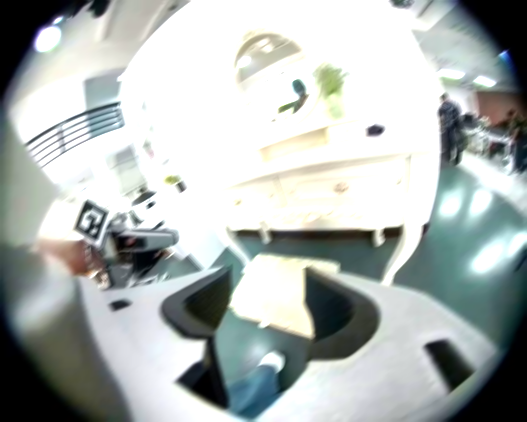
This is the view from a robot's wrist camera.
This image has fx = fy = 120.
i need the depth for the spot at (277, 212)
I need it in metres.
Approximately 0.489m.
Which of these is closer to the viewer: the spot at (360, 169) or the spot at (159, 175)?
The spot at (360, 169) sits closer.
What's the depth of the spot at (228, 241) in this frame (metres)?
Estimated at 0.771m.
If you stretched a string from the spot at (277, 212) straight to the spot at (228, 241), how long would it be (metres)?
They're about 0.447m apart.
